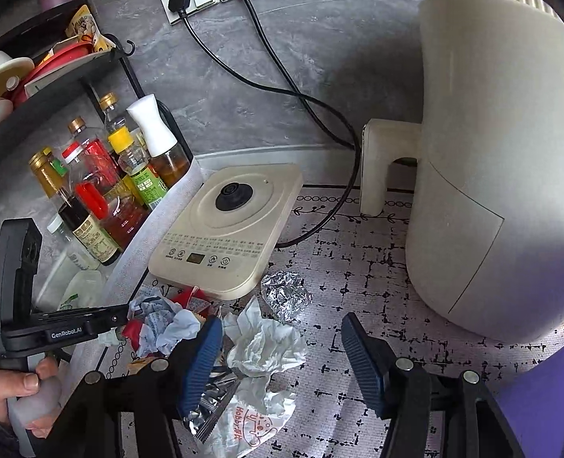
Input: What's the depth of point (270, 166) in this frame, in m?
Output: Around 0.378 m
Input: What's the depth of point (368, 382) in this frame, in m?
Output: Around 0.071 m
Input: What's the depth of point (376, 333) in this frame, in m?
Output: Around 0.193 m
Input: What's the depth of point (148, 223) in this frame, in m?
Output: Around 0.350 m
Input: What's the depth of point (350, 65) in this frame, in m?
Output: Around 0.243 m
